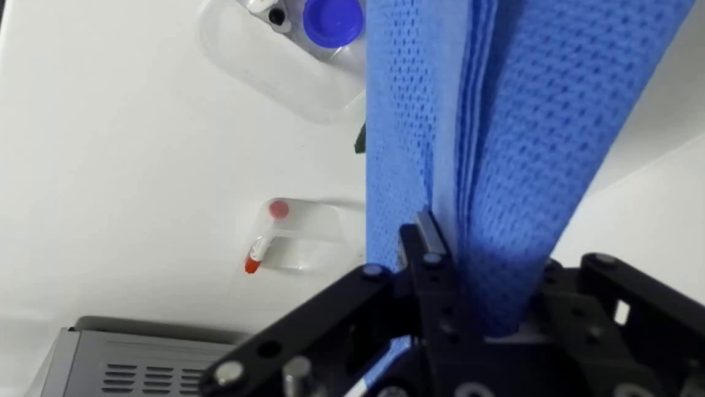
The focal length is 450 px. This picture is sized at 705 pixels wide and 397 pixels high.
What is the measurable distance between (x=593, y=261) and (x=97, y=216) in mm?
468

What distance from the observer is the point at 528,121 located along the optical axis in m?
0.108

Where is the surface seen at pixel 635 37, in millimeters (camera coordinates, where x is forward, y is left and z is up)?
(95, -61, 35)

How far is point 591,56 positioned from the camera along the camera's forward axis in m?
0.099

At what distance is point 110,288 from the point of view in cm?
58.1

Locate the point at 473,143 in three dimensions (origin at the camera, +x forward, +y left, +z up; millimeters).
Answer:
(118, -32, 15)

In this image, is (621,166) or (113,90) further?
(621,166)

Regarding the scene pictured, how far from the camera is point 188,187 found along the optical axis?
444mm

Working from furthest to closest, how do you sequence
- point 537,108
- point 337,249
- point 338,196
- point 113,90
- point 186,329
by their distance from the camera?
point 186,329, point 337,249, point 338,196, point 113,90, point 537,108

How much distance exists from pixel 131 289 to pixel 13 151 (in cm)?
26.1

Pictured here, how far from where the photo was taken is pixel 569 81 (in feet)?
0.335

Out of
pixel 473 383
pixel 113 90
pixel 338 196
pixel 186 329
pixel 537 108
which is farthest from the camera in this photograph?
pixel 186 329

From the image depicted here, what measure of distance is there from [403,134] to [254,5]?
0.186 m

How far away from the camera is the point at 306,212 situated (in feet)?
1.595

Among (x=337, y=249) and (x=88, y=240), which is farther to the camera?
(x=337, y=249)

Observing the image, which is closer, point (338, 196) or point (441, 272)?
point (441, 272)

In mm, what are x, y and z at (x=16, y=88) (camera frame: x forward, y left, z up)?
(333, 244, 80)

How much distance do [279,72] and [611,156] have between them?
14.86 inches

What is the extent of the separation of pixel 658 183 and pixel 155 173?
0.534 meters

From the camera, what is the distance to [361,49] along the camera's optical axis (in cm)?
33.7

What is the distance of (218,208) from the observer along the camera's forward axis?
0.478 meters

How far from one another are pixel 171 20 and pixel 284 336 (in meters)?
0.275

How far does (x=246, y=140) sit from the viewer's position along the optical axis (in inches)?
15.89
